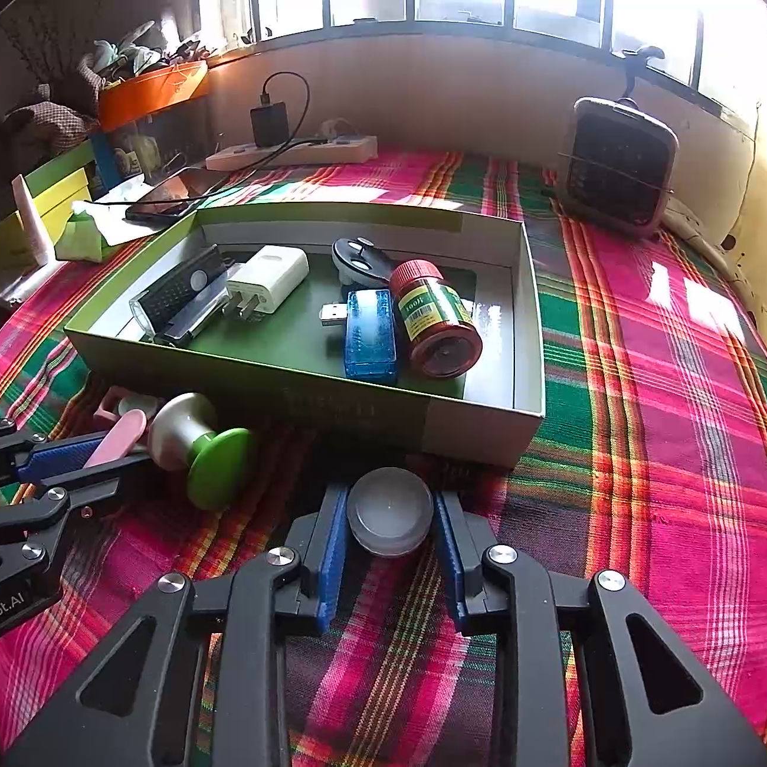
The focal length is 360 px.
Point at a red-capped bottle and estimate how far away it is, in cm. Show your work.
Position in the image: (445, 339)
Edges: (404, 326), (465, 309)
Apparent size = √((465 − 404)² + (326 − 309)²) = 63 px
Actual size ≈ 2.6 cm
Depth = focal length × actual size / apparent size = 360 × 2.6 / 63 = 14.9 cm
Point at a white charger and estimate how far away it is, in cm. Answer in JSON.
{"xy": [268, 278], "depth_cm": 18.2}
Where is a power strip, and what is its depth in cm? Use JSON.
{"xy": [340, 150], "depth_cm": 38.6}
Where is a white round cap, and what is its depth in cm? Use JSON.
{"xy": [389, 504], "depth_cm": 10.9}
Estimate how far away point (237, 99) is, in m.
0.460
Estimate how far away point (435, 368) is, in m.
0.151
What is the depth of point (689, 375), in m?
0.166
